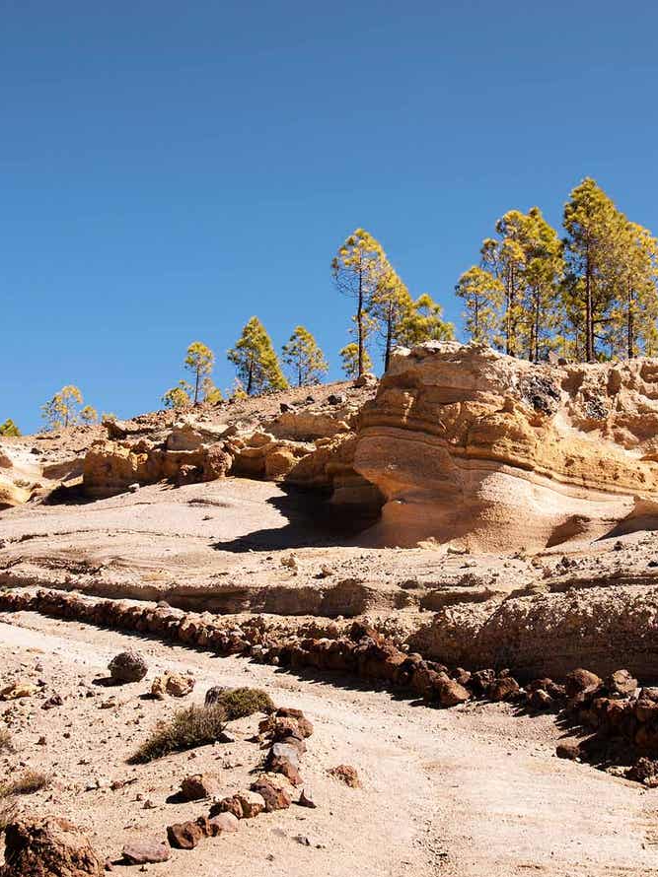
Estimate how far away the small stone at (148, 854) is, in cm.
635.9
